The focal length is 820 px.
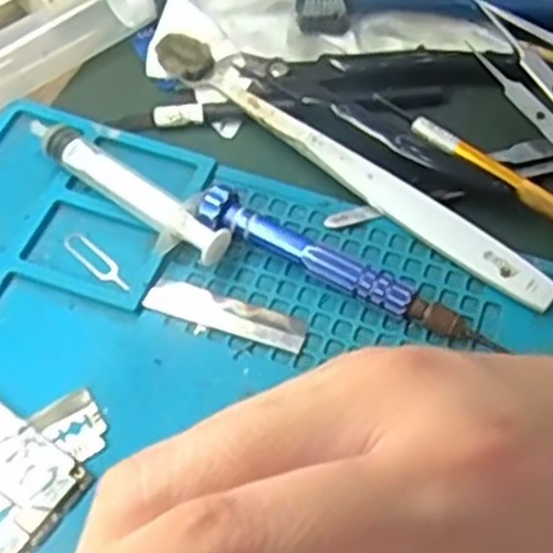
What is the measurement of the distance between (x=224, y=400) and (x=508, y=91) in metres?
0.17

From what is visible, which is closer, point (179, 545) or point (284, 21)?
point (179, 545)

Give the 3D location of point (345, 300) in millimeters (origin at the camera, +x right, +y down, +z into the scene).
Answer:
(25, 9, 294)

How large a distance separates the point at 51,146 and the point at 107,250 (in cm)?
4.5

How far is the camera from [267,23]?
362mm

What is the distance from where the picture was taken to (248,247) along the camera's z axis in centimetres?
30.6

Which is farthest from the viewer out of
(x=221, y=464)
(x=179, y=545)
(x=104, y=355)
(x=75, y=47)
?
(x=75, y=47)

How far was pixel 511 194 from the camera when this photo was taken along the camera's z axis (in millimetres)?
302

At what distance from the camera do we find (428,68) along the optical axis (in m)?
0.34

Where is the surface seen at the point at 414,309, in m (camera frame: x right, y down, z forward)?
(0.048, 0.012, 0.283)

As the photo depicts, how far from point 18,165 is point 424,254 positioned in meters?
0.16

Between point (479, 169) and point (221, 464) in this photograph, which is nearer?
point (221, 464)

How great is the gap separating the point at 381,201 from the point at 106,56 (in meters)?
0.14

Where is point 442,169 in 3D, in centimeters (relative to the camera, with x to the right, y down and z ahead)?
(6.4, -4.1, 31.0)

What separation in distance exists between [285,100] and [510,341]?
132mm

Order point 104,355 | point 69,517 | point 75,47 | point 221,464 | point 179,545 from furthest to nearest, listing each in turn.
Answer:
point 75,47
point 104,355
point 69,517
point 221,464
point 179,545

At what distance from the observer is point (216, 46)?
1.121 feet

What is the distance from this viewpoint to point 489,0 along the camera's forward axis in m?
0.35

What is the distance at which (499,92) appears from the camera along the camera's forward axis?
32.7 cm

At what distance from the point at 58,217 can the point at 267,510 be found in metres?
0.22

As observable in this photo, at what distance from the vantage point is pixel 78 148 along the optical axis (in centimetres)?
31.5

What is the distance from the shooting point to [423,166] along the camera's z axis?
0.31 meters

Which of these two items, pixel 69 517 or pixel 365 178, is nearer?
pixel 69 517
